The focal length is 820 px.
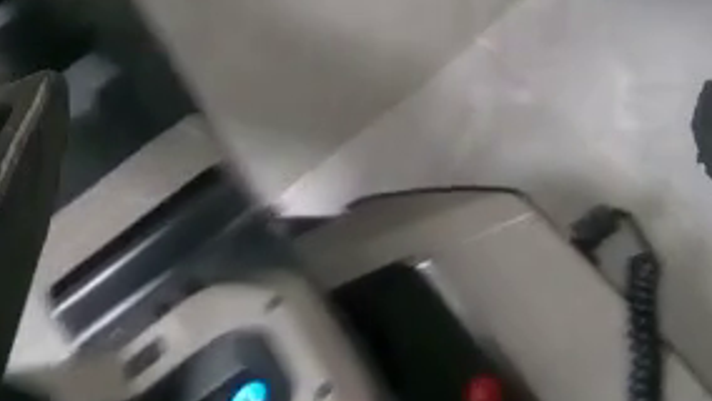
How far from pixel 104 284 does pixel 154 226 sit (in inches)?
1.95

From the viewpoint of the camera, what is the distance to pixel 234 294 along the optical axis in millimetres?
495

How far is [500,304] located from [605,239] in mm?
184

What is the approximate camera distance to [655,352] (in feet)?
2.02

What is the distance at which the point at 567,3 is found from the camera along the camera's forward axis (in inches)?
39.23

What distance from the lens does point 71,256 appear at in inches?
22.22

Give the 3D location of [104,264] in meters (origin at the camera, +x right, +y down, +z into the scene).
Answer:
(-0.170, 0.042, 0.553)

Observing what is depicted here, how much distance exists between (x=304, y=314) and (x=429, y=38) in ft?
2.19

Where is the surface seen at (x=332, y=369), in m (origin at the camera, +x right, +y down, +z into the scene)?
(-0.013, 0.090, 0.454)

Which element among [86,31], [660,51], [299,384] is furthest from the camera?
[660,51]

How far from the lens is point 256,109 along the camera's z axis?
1035 millimetres

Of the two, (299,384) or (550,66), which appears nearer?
(299,384)

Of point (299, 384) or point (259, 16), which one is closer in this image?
point (299, 384)

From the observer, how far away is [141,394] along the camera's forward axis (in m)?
0.49

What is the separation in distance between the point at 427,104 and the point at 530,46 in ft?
0.50

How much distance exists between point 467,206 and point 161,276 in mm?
327

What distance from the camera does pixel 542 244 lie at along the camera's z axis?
27.65 inches

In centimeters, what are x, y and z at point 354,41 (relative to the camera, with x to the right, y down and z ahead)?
(-0.2, -20.3, 102.6)

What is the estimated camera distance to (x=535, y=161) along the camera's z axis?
0.95 m

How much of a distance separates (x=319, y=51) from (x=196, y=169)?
487 mm

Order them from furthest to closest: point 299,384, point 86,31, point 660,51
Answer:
point 660,51
point 86,31
point 299,384

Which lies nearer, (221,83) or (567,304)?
(567,304)

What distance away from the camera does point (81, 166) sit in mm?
587
